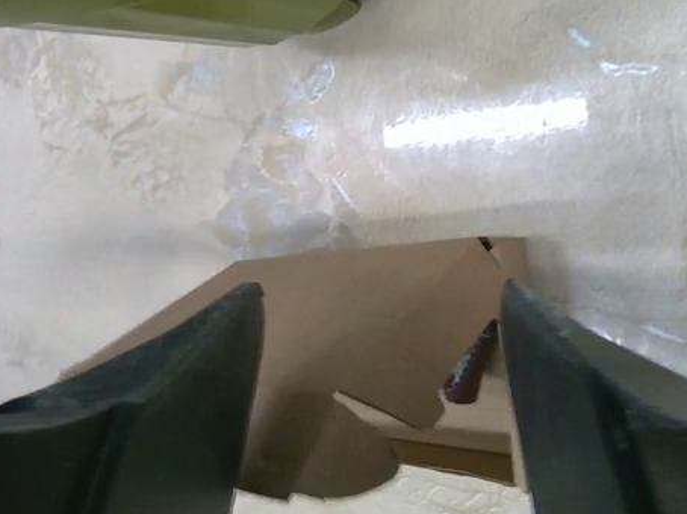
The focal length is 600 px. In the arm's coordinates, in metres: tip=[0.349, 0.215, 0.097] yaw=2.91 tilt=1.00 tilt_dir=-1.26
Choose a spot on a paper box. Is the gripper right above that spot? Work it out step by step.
Paper box: pixel (369, 327)
Spot straight below the gripper: (455, 277)
Error right in the image: about -0.010 m
Error up in the image: about -0.011 m
Image right, in the arm's axes = (cos(yaw), sin(yaw)) = (cos(2.91), sin(2.91)) = (-0.973, 0.230)
Image up, in the arm's axes = (-sin(yaw), cos(yaw)) = (-0.230, -0.973)
Move = error right * image right + error up * image up = -0.010 * (-0.973, 0.230) + (-0.011) * (-0.230, -0.973) = (0.012, 0.008) m
Target = tip + move = (0.349, 0.215) + (0.012, 0.008) = (0.361, 0.223) m
Length of the move = sqrt(0.012^2 + 0.008^2) = 0.014 m
Lined up (within 0.02 m)? 0.014 < 0.02, so yes
